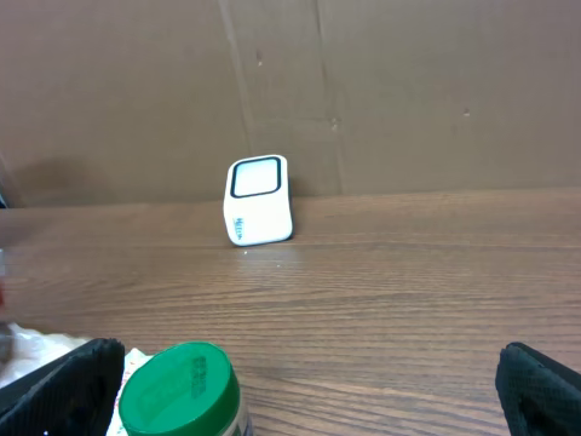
1. How big is the gap between the gripper tips and the jar @ (x=182, y=395)?
Estimated at 15.9 cm.
